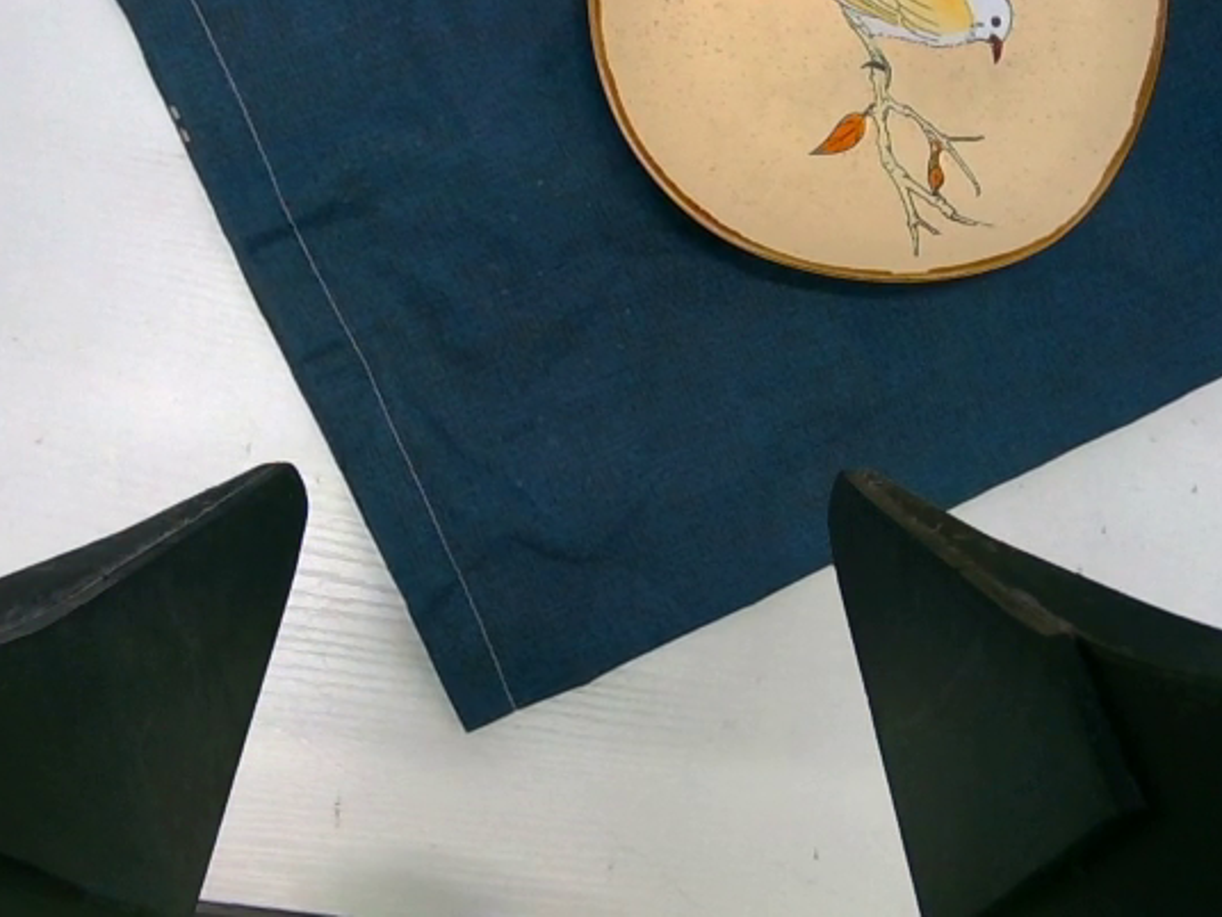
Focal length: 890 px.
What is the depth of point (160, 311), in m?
0.286
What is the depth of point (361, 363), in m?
0.290
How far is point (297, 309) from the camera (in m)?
0.288
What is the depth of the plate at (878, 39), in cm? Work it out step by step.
Actual size ≈ 19.0 cm
Opposite edges: (596, 51), (1159, 51)
Apparent size = 1159 - 596 = 563 px
Distance = focal length × actual size / apparent size = 890 × 19.0 / 563 = 30.0 cm
